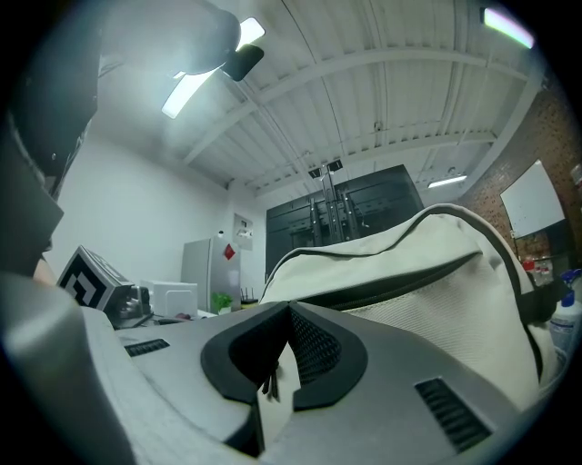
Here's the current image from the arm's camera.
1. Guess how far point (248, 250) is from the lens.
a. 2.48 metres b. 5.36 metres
a
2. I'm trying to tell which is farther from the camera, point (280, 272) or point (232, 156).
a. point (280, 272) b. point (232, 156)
b
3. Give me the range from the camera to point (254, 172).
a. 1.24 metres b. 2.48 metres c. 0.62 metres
b
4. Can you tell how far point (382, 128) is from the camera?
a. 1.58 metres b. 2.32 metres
a
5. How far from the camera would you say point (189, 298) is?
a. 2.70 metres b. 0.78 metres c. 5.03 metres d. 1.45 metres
b
